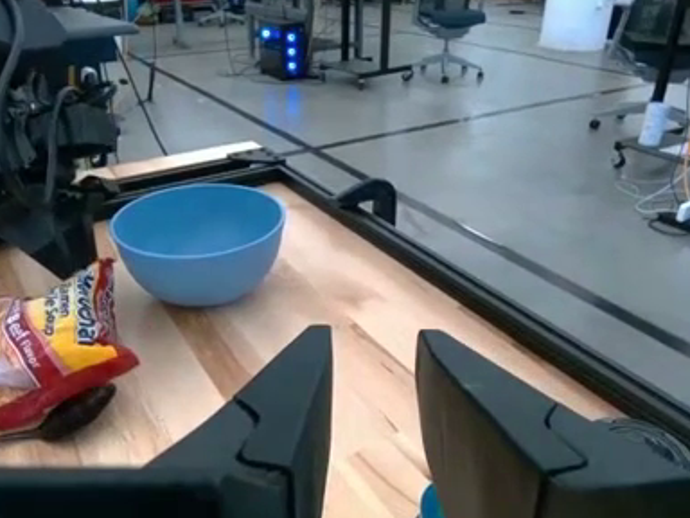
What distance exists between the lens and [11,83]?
1.391 feet

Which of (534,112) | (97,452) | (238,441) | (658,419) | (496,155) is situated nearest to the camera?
(238,441)

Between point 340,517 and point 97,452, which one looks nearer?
point 340,517

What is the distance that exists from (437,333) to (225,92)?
16.436 feet

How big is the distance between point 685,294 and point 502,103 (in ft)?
8.943

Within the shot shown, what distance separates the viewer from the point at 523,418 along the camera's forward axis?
0.070 metres

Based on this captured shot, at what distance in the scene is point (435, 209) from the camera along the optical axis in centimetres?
288.4

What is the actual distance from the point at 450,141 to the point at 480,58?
7.915ft

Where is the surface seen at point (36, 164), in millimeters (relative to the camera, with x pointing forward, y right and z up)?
(452, -244, 75)

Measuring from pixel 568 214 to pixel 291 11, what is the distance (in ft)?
10.728

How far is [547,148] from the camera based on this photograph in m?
3.669

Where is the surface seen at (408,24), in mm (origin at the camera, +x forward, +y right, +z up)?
(6057, 655, 2429)

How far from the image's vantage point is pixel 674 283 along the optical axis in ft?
7.572

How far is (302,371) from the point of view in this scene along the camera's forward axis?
0.083 meters

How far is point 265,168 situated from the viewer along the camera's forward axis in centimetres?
77.2

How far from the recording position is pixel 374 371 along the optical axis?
17.38 inches

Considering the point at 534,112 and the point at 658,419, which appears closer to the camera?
the point at 658,419

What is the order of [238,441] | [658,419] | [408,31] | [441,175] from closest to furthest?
[238,441] → [658,419] → [441,175] → [408,31]

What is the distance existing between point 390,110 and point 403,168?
1.156 metres

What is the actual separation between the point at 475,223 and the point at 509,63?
3511 mm

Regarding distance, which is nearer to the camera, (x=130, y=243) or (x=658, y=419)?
(x=658, y=419)

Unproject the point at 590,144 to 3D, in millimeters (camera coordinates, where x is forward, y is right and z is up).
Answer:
(3730, 1540, 719)

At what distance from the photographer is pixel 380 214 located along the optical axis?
693 mm
